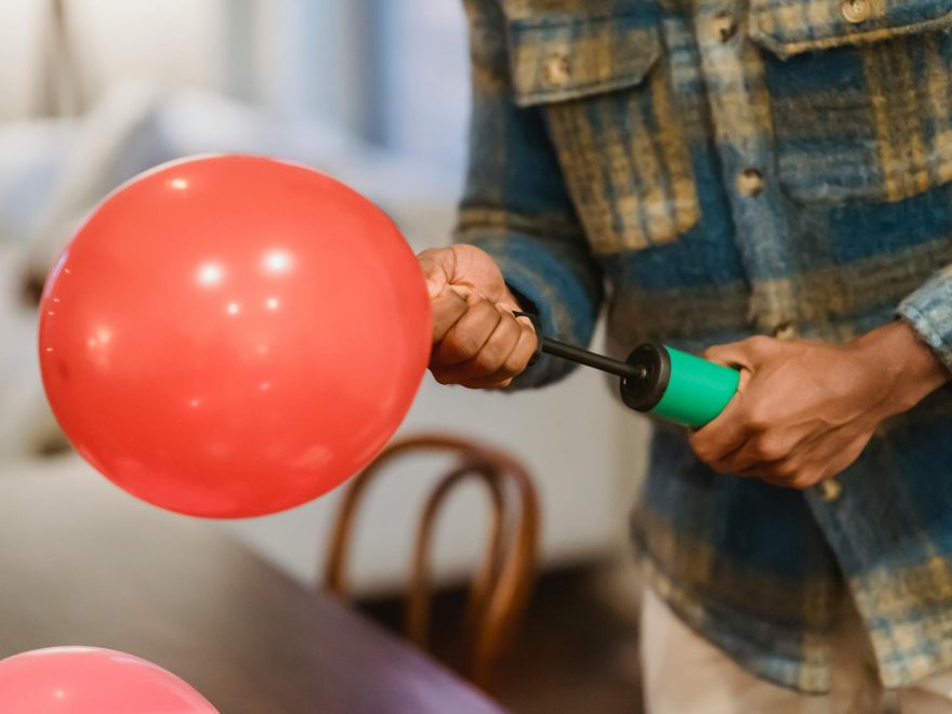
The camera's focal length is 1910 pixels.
Measured point to point, the red balloon at (234, 334) and the pocket flap at (580, 53) are 0.64 meters apart.
The longest visible dimension of the pocket flap at (580, 53) is 0.15 meters.
The distance from the camera to the red balloon at (234, 334) is 1.36 meters.
In this image, the depth of the black pump shaft at (582, 354) is roughly 1.56 meters.
From the image, the width of the red balloon at (234, 334) is estimated at 0.26 meters.
The distance from the camera to the pocket flap at (580, 53) is 1.86 meters.
